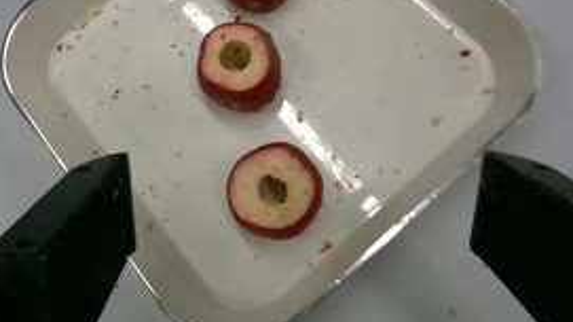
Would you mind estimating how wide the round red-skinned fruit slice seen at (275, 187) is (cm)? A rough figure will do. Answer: 3
